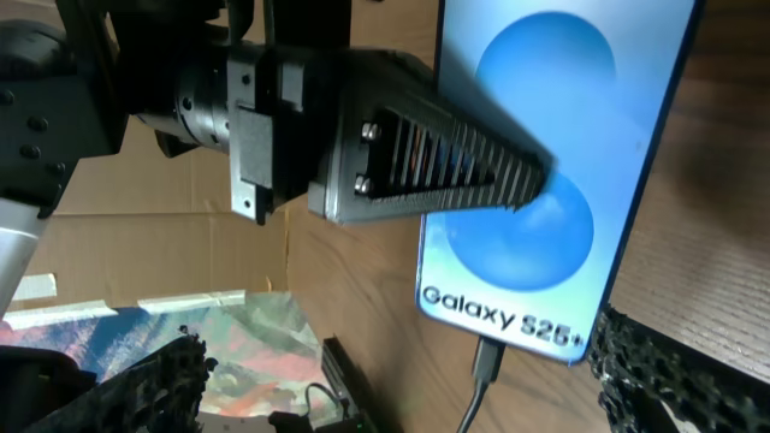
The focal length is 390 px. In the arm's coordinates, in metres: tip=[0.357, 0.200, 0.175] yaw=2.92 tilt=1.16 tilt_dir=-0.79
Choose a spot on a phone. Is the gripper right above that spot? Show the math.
Phone: at (560, 67)
Where the gripper would land: (741, 308)
Error right in the picture ≈ 0.007 m (measured in the arm's xy plane; from this camera angle, the point appears left of the landing spot)
Error up in the picture ≈ 0.085 m
Picture right, in the arm's axes = (cos(yaw), sin(yaw)) = (cos(2.92), sin(2.92)) = (-0.976, 0.220)
Picture up, in the arm's axes = (-sin(yaw), cos(yaw)) = (-0.220, -0.976)
Move = error right × picture right + error up × picture up = 0.007 × (-0.976, 0.220) + 0.085 × (-0.220, -0.976) = (-0.026, -0.081) m
New position = tip + move = (0.357, 0.200) + (-0.026, -0.081) = (0.331, 0.119) m
Distance to move = √((-0.026)² + (-0.081)²) = 0.085 m
Lined up (within 0.02 m)? 0.085 ≥ 0.02, so no
